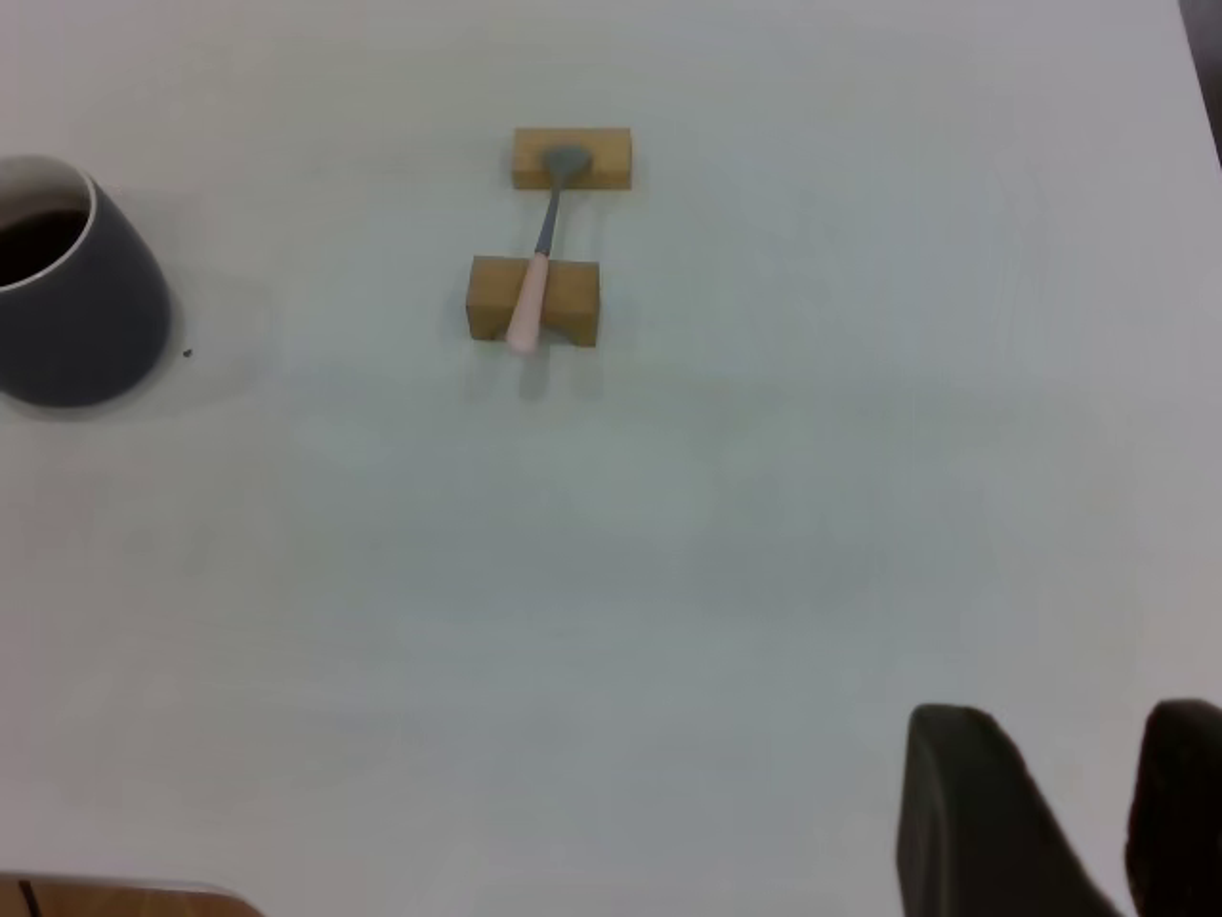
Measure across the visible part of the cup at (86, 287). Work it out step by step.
Actual span ≈ 10.6 cm
Endpoints: (86, 176), (86, 405)
Apparent span = 405 − 176 = 229 px
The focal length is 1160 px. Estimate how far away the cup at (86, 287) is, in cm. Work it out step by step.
Distance = focal length × actual span / apparent span = 1160 × 10.6 / 229 = 53.7 cm
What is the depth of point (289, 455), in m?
0.543
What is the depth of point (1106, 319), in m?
0.588
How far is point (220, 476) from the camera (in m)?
0.537
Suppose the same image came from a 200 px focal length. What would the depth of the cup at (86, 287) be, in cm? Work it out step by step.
Distance = focal length × actual span / apparent span = 200 × 10.6 / 229 = 9.3 cm
